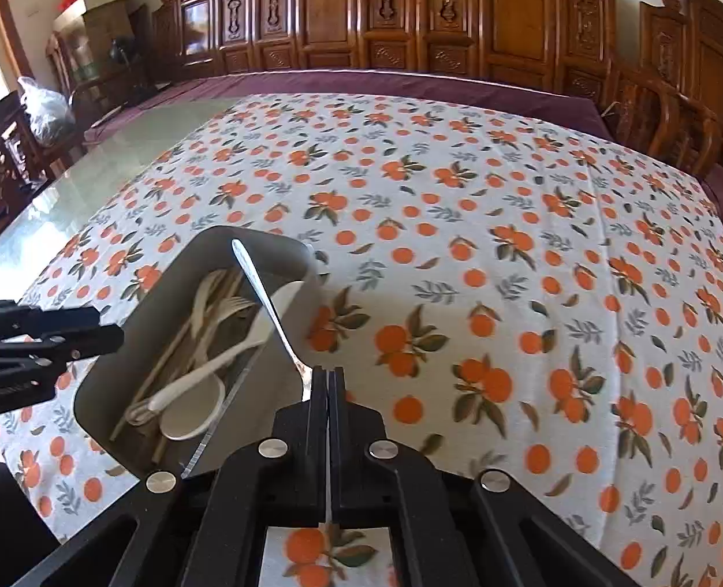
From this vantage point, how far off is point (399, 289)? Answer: Point (399, 289) is at a depth of 12.0 in.
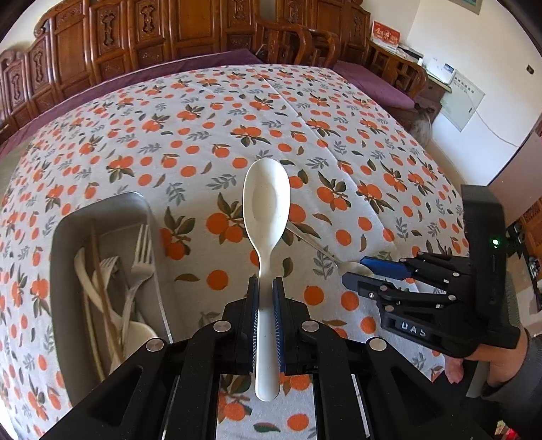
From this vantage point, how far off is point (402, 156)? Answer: Point (402, 156) is at a depth of 14.6 in.
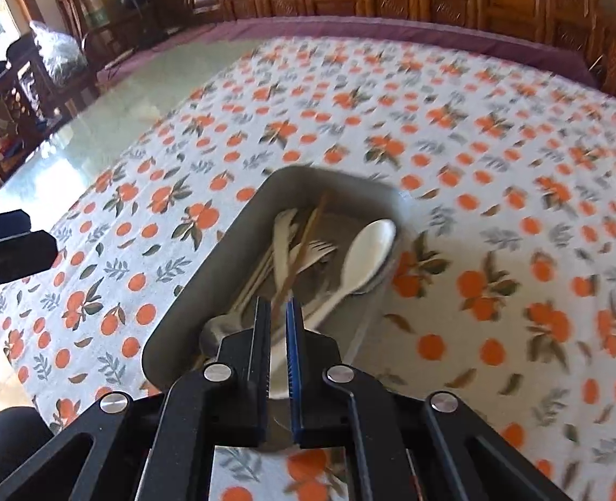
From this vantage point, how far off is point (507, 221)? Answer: Point (507, 221) is at a depth of 10.9 in.
